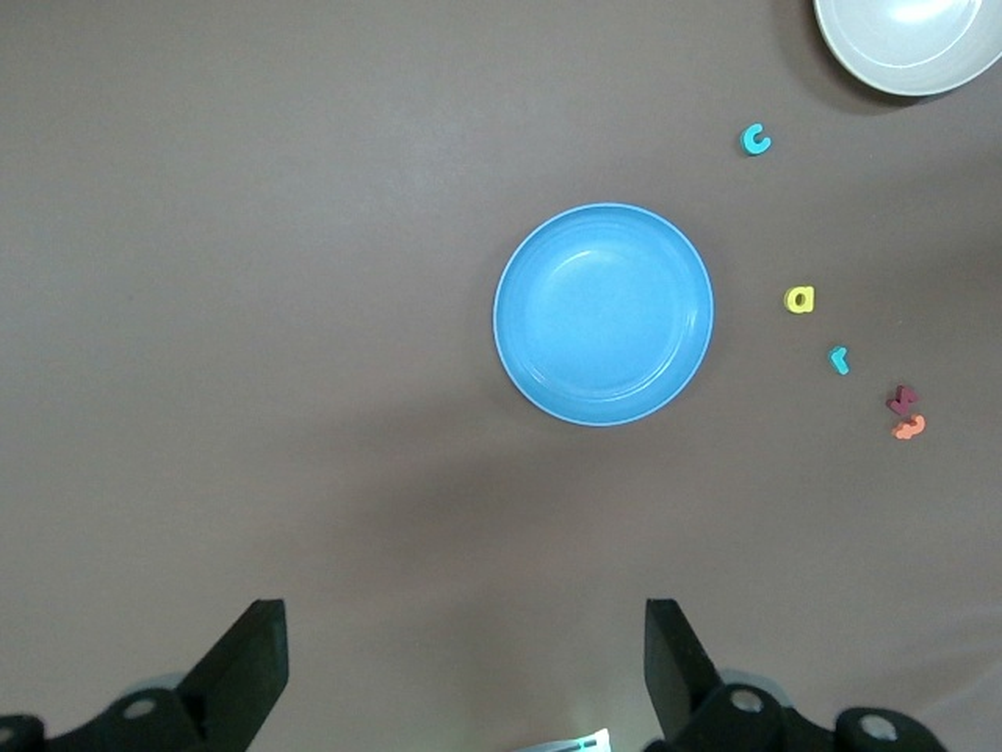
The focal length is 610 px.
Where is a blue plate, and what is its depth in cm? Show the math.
Position in the image: (603, 304)
Opposite edges: (603, 204), (603, 425)
Size in the image = 425 - 204 = 221 px
Actual size ≈ 19.7 cm
Depth = focal length × actual size / size in the image = 610 × 19.7 / 221 = 54.4 cm
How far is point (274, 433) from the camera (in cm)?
55.9
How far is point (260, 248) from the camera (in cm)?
52.5
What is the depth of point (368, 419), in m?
0.562
